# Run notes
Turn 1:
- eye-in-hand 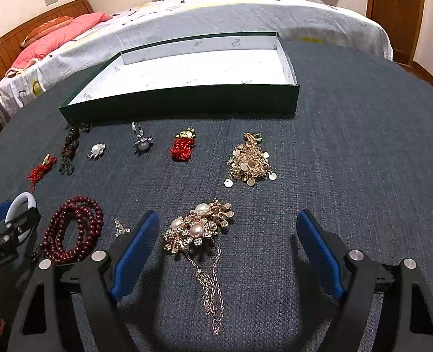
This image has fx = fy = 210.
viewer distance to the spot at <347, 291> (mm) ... 50
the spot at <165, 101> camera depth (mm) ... 210
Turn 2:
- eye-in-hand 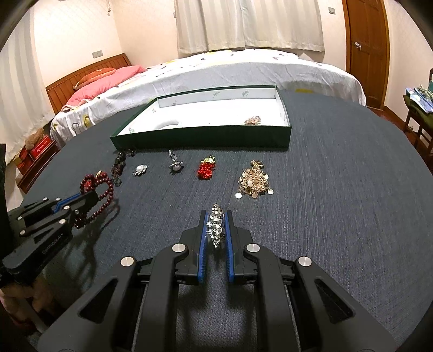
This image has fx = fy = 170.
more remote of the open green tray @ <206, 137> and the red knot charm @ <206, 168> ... open green tray
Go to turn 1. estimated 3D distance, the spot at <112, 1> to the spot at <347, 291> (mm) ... 2504
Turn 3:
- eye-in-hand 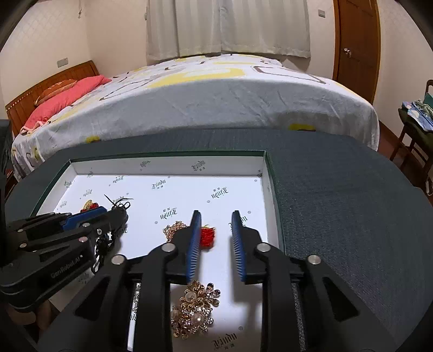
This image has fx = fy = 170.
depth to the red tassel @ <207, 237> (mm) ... 133
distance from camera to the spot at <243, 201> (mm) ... 171
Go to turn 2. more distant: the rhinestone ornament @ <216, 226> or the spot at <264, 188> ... spot at <264, 188>
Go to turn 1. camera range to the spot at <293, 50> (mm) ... 348
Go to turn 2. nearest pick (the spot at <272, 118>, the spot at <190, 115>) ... spot at <272, 118>
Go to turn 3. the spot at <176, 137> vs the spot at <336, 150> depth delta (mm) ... 76
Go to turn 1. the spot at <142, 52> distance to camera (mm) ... 356
